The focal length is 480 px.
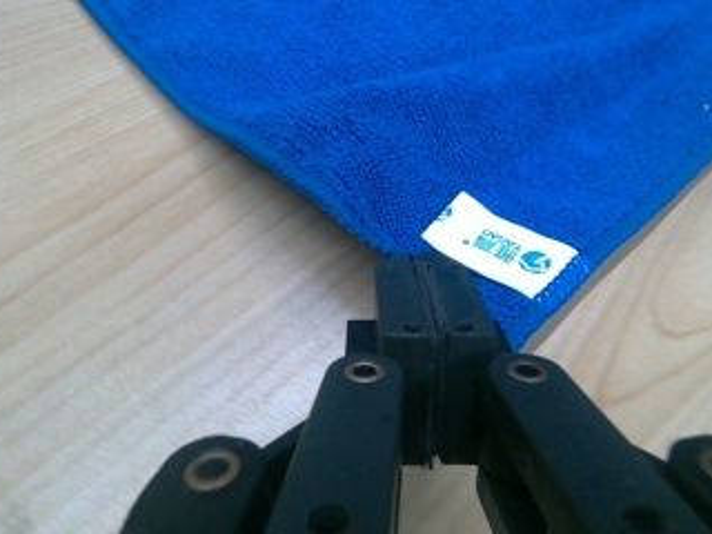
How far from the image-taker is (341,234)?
0.128m

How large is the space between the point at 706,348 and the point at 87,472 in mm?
158

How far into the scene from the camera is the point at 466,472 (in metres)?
0.107

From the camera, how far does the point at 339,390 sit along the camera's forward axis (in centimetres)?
6.8

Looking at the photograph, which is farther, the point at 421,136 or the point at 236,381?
the point at 421,136

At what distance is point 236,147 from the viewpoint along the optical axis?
0.475ft

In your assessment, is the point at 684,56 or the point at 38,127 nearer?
the point at 38,127

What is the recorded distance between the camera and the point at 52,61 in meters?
0.161

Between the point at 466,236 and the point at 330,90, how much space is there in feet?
0.206

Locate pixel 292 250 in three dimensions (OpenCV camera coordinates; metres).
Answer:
(-0.018, -0.005, 0.135)

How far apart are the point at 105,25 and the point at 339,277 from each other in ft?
0.411

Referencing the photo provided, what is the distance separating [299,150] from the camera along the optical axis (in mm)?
129

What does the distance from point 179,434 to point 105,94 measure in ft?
0.367

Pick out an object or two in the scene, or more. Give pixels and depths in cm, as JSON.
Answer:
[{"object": "white label", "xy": [497, 243], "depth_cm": 12.3}]

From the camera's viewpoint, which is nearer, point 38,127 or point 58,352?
point 58,352

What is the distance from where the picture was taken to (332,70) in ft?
0.525

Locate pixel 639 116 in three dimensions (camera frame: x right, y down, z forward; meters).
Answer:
(0.097, -0.052, 0.162)

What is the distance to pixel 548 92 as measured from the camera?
159 millimetres
